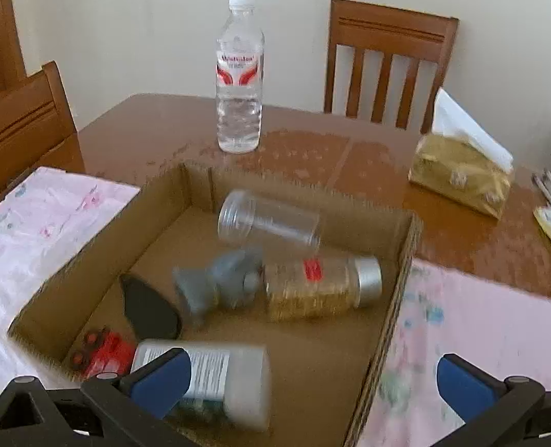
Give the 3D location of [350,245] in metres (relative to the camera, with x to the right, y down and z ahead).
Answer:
(0.072, 0.021, 0.368)

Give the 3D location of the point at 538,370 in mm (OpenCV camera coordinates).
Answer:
(236, 128, 266)

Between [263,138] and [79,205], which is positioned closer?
[79,205]

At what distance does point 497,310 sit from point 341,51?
1009mm

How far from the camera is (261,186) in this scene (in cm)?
36.7

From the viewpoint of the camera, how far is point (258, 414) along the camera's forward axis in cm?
19.9

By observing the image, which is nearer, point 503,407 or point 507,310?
point 503,407

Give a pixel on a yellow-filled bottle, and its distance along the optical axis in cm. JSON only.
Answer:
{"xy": [323, 288], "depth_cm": 28.8}

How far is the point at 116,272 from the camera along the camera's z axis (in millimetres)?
335

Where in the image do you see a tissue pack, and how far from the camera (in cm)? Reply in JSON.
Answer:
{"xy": [462, 177], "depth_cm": 42.9}

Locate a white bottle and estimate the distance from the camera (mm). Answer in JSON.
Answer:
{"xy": [226, 378], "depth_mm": 203}

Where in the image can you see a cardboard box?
[394,273]

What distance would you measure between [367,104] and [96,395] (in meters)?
1.233

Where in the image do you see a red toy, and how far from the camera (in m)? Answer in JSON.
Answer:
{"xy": [105, 354], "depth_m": 0.254}

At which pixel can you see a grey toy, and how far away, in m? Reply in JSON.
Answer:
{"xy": [220, 280], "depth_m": 0.288}

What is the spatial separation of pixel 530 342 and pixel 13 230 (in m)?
0.615

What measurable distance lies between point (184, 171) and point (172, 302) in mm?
141

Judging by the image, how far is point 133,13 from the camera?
1.299 m

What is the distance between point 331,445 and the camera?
226mm

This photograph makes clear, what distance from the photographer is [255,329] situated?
0.304m

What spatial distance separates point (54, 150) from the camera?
0.584m

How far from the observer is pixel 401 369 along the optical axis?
0.926 ft

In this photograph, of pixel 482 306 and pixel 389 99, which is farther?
pixel 389 99
